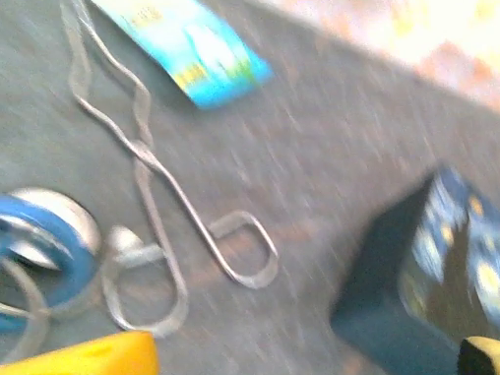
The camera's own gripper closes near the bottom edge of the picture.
### What's the left-right separation from the fingertips to the tin at (482,294)?
right: 108 millimeters

### How far ahead of the fingertips, along the approach axis, is the tin at (482,294)?
123 millimeters

